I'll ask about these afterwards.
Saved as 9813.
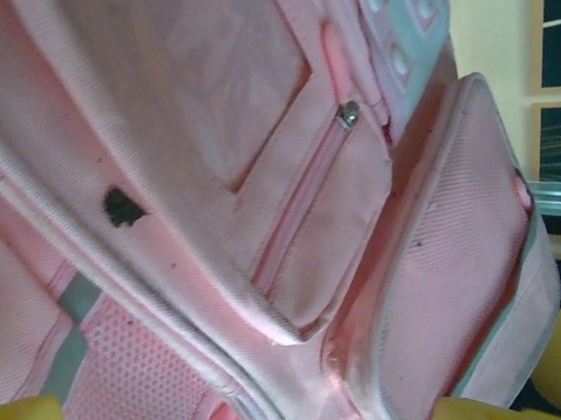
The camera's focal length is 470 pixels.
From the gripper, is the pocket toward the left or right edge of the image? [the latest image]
right
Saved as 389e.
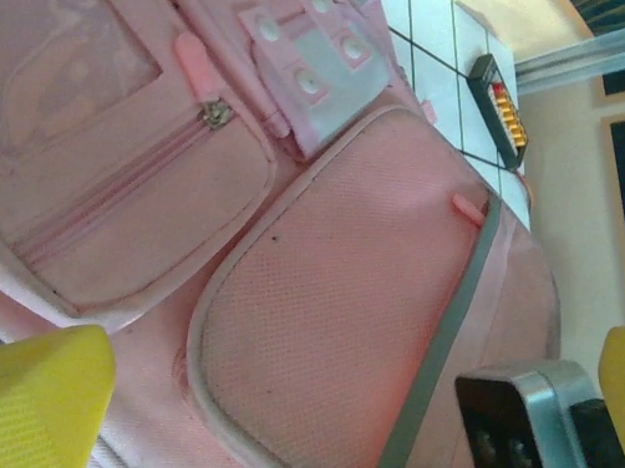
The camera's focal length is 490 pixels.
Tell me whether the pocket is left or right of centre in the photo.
left
